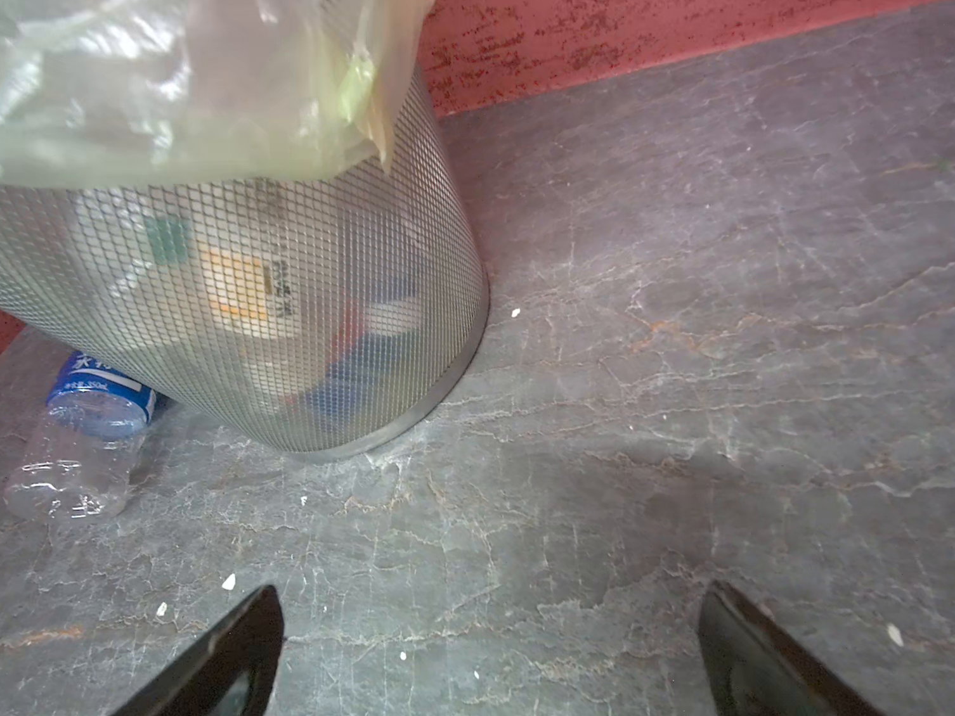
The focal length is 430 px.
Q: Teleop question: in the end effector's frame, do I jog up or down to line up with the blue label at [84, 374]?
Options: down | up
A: down
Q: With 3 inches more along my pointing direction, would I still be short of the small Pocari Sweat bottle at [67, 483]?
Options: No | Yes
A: Yes
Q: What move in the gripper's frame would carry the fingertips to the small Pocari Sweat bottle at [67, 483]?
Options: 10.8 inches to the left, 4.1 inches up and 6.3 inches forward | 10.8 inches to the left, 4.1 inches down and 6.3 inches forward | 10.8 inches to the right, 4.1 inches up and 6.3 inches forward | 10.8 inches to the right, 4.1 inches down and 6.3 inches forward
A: 10.8 inches to the left, 4.1 inches down and 6.3 inches forward
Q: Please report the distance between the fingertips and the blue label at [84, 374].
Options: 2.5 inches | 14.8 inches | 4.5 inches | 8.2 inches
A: 14.8 inches
